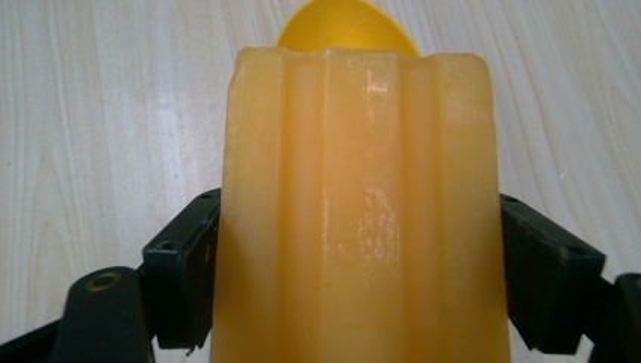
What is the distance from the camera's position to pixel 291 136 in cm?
8.0

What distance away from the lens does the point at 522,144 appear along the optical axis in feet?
0.66

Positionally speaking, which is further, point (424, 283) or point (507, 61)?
point (507, 61)

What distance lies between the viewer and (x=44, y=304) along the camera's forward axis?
180mm

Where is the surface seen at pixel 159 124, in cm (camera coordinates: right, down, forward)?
(-9.9, -3.5, 20.1)

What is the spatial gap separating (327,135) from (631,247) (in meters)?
0.22

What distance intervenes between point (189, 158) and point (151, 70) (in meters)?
0.06

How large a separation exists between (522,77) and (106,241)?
27.3 cm

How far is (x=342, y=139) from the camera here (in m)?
0.08

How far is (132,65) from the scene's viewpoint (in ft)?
0.68

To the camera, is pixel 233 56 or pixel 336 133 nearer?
pixel 336 133

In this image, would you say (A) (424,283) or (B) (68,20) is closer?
(A) (424,283)

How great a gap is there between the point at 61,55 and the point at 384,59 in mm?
228

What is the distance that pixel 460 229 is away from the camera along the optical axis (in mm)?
76

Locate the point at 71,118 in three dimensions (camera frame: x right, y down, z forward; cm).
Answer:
(-15.3, -3.8, 20.1)

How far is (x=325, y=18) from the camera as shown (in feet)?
0.50

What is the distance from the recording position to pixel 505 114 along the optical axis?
20.5cm

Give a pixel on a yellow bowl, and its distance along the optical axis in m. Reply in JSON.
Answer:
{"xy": [346, 26], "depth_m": 0.155}
